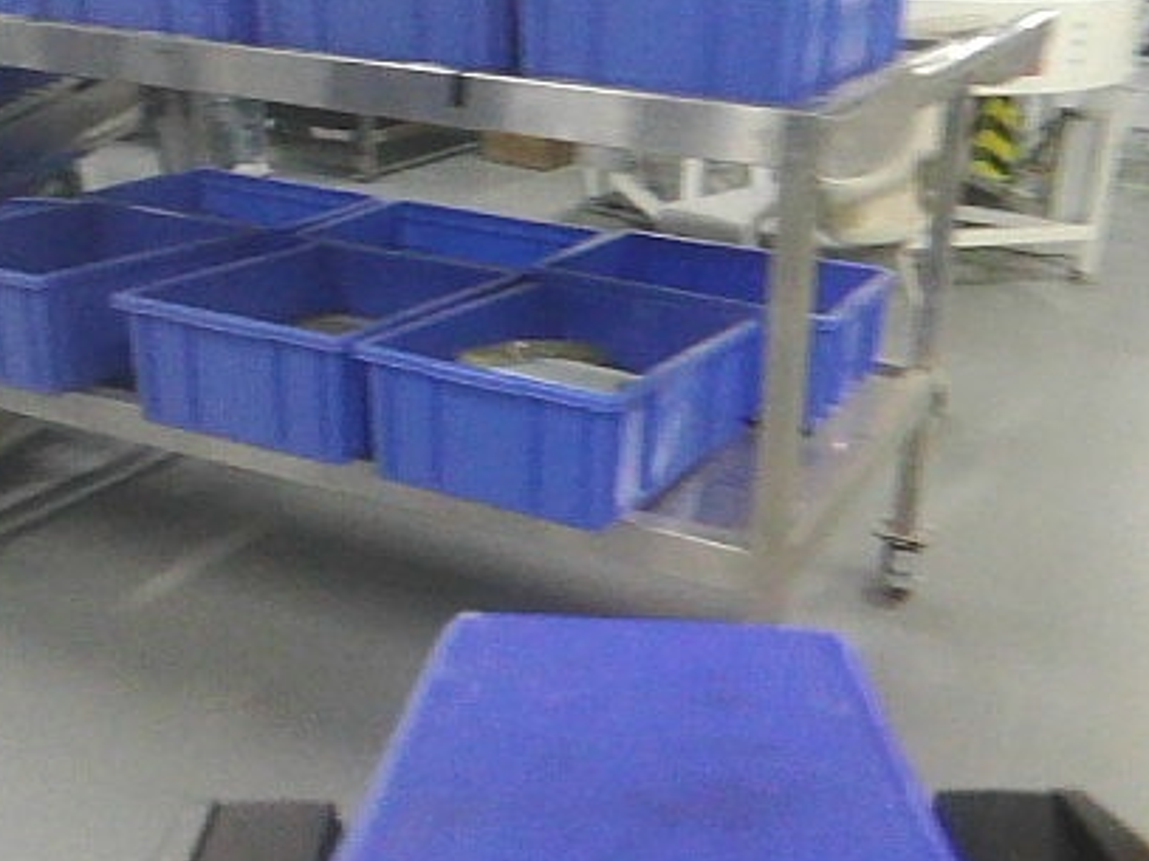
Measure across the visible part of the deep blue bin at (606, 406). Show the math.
Actual span ≈ 51.3 cm
Edges: (370, 374), (742, 425)
Span in the image = √((742 − 370)² + (425 − 374)²) = 375 px
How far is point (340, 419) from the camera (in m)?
1.802
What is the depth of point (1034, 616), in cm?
228.5
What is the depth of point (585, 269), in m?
2.215
